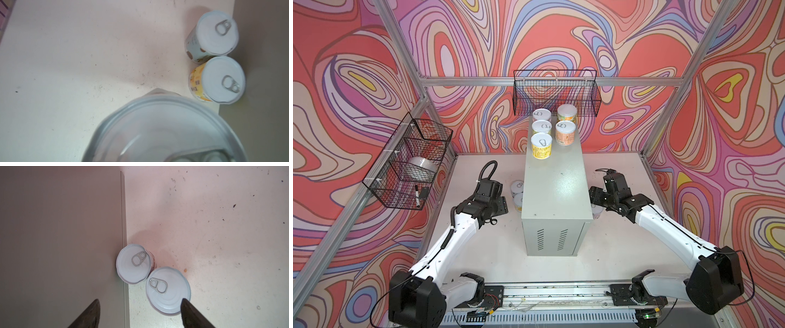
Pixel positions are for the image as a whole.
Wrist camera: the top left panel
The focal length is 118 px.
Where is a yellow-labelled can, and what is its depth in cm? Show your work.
Position in the image: (219, 79)
Edge pixels: (216, 102), (218, 56)
Size in pixels = sqrt((218 - 216)^2 + (102 - 56)^2) = 46 px
Real size ≈ 7.1 cm
Depth = focal length * real size / size in pixels = 118 * 7.1 / 46 = 18.2 cm
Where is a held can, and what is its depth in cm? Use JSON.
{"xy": [165, 141], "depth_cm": 7.9}
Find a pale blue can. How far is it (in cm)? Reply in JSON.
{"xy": [214, 33], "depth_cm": 20.1}
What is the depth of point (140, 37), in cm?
24.9
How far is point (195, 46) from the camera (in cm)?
21.1
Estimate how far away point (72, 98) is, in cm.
22.2
